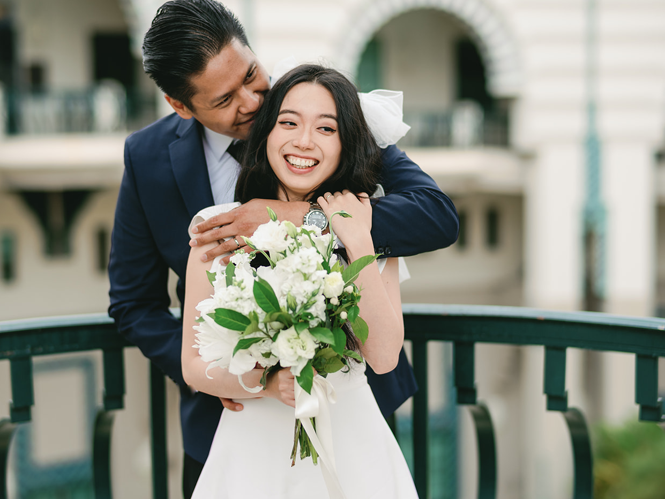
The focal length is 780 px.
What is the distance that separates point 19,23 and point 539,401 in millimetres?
9160

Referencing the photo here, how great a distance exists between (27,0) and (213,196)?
31.4ft

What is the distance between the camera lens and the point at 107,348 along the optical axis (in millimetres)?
2045

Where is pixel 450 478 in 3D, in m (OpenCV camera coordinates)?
(1.88, 3.64, 12.38)

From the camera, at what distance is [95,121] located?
9.48 m

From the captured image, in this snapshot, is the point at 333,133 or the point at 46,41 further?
the point at 46,41

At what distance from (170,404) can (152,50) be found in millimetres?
9245

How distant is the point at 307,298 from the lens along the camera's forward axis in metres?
1.41

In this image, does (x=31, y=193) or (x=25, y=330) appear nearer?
(x=25, y=330)

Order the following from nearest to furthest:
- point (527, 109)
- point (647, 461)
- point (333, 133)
1. point (333, 133)
2. point (647, 461)
3. point (527, 109)

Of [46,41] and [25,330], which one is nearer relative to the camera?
[25,330]

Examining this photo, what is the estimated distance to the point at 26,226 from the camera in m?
10.3

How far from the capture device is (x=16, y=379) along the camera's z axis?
74.8 inches

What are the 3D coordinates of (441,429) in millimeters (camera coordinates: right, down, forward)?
(1716, 2829, 12265)

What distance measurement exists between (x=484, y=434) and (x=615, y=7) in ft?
34.2

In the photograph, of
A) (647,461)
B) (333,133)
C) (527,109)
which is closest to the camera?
(333,133)

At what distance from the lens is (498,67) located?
10967mm

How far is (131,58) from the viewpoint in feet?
35.2

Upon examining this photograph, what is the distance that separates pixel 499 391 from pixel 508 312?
36.6 ft

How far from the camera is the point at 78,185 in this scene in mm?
9609

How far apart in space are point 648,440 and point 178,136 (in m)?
9.45

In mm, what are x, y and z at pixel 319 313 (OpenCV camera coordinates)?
(-25, 118, 1427)

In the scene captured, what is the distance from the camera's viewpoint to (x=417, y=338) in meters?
2.11
